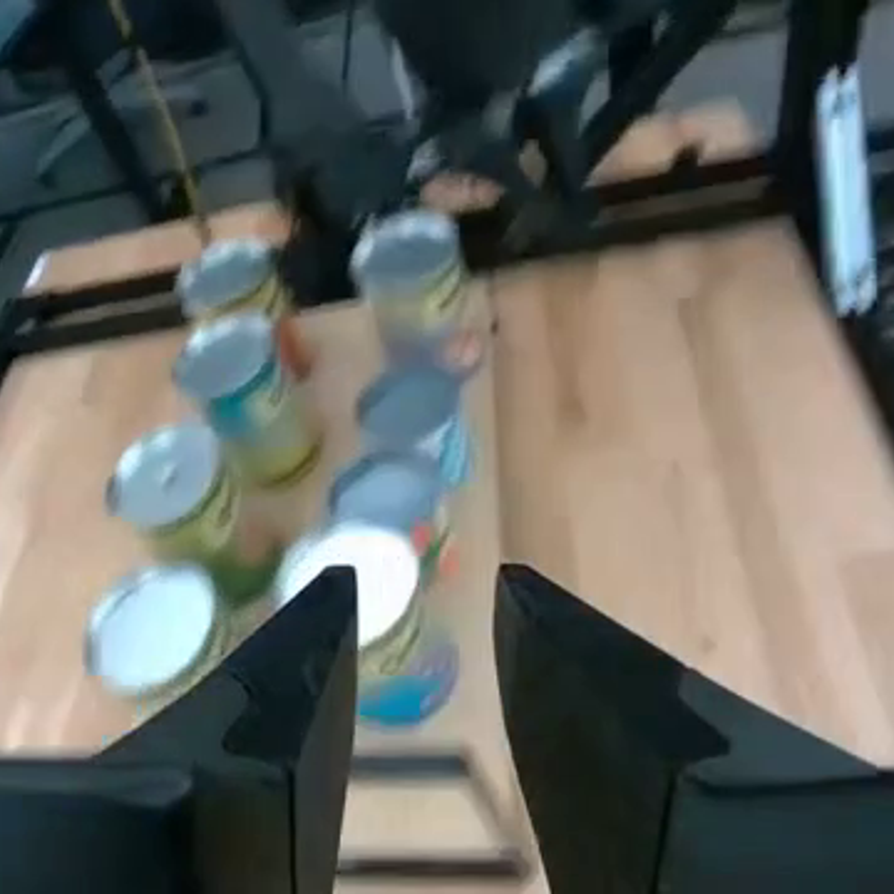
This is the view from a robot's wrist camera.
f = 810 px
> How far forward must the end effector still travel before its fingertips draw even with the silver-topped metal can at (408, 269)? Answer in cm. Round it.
about 40 cm
